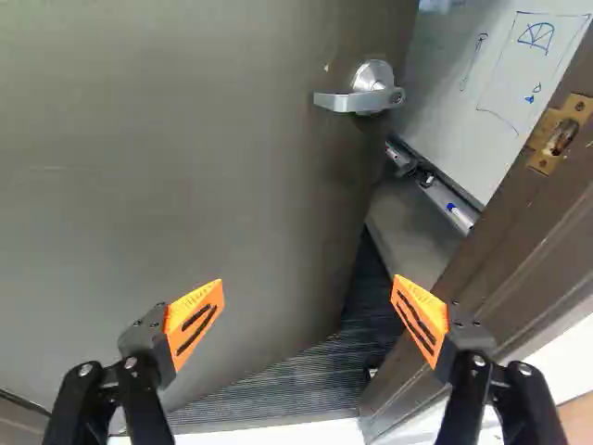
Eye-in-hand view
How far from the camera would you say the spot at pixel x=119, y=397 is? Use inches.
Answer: Close to 4.0 inches.
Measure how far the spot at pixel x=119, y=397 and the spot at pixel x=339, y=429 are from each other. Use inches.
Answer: That's roughly 37.7 inches.
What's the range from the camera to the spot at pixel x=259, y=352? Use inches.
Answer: Estimated at 32.6 inches.
